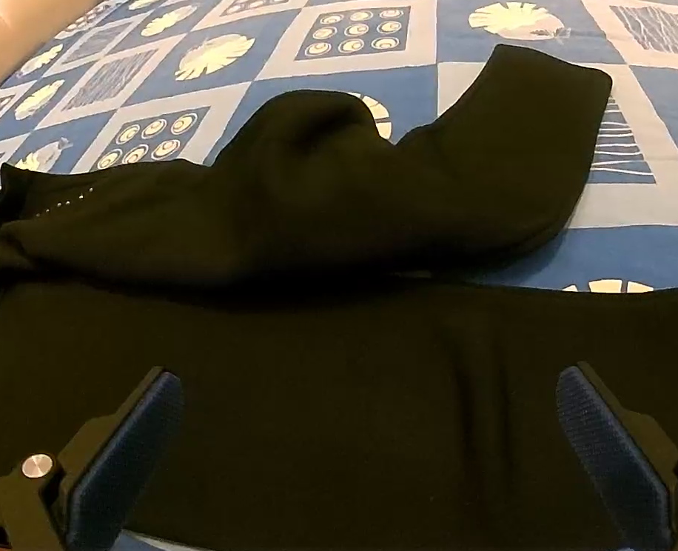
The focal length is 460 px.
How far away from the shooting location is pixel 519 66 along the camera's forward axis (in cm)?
40.1

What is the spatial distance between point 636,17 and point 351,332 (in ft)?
1.979

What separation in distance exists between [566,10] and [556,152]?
360mm

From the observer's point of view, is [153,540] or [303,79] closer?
[153,540]

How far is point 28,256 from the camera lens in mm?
365

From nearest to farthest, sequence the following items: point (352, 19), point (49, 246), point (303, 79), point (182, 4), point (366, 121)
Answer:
point (366, 121) < point (49, 246) < point (303, 79) < point (352, 19) < point (182, 4)

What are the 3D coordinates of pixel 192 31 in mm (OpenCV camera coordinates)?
(-275, -438, 718)

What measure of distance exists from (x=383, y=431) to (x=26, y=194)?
49.6cm

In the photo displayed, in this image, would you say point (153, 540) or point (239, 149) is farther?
point (239, 149)

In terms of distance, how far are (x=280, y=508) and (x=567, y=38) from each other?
1.855 feet

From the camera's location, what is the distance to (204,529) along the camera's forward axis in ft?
0.713

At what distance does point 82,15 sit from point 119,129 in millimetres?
954

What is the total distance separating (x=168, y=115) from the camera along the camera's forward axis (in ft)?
1.716

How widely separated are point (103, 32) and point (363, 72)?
0.836m

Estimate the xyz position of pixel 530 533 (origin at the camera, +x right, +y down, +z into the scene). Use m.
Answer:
(0.090, 0.129, 0.184)

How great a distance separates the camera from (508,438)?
0.215 meters

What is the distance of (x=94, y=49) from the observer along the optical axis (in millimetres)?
829

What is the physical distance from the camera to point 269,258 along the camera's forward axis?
285 mm

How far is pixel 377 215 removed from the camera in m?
0.267

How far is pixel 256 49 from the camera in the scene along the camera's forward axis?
590mm

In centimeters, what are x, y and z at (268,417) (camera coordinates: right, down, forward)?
(-4.1, 8.2, 25.3)

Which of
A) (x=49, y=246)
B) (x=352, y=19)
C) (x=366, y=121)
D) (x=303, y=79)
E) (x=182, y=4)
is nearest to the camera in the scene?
(x=366, y=121)

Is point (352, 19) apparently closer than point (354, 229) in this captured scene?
No
